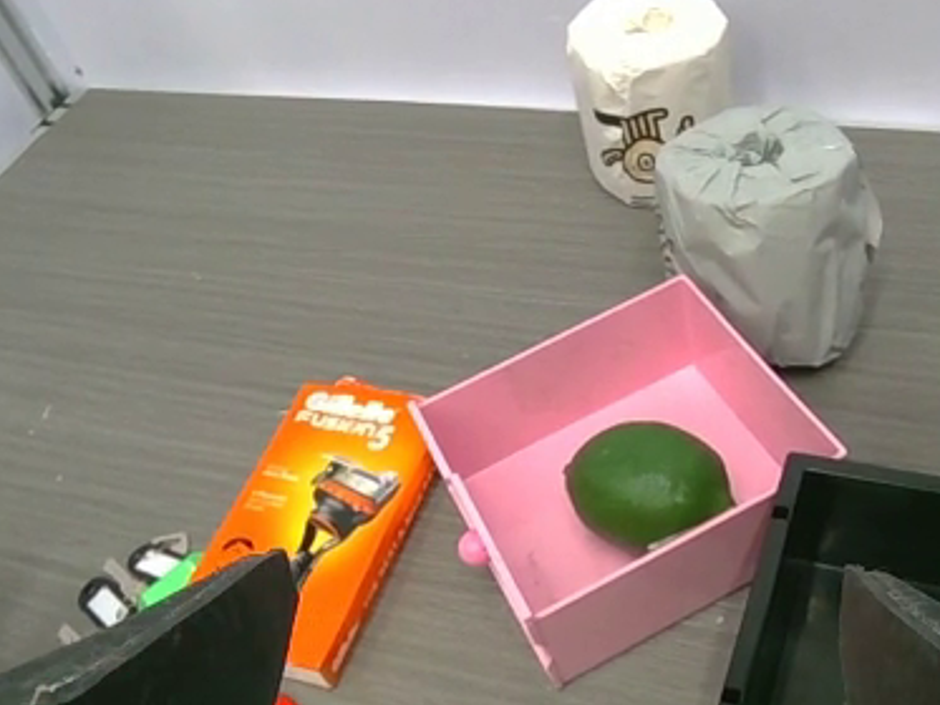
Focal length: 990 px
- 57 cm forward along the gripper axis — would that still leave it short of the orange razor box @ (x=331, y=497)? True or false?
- False.
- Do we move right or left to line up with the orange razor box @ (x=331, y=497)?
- Left.
